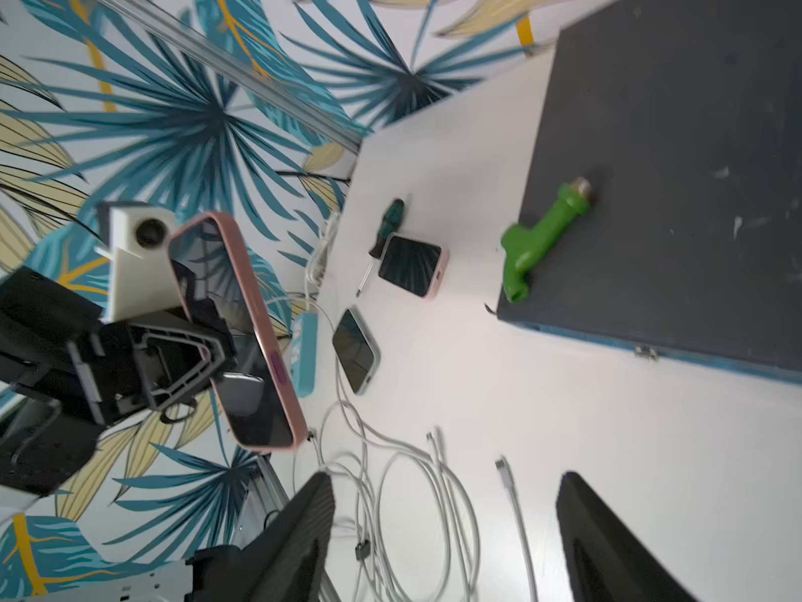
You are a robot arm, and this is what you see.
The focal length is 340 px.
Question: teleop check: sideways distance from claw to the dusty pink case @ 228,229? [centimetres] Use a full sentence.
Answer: Relative to the jaws, the side-to-side position of the dusty pink case @ 228,229 is 14.0 cm left.

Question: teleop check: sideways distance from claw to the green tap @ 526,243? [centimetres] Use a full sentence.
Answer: Relative to the jaws, the side-to-side position of the green tap @ 526,243 is 6.8 cm right.

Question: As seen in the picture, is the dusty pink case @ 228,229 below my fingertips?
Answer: No.

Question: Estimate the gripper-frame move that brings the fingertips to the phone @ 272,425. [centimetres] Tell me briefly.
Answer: Go 11.7 cm left, 8.7 cm down and 10.5 cm forward.

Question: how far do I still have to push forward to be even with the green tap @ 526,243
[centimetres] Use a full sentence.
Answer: The green tap @ 526,243 lies ahead of the gripper tips, along the gripper axis, by 21.3 cm.

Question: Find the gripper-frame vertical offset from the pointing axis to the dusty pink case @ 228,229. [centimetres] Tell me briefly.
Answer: It's 2.7 cm up in the gripper's frame.

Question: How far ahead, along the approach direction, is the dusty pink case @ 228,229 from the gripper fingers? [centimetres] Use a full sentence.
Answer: In the gripper's forward direction, the gap from the tips to the dusty pink case @ 228,229 measures 14.8 cm.

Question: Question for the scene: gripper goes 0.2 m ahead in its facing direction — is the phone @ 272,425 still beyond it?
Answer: No

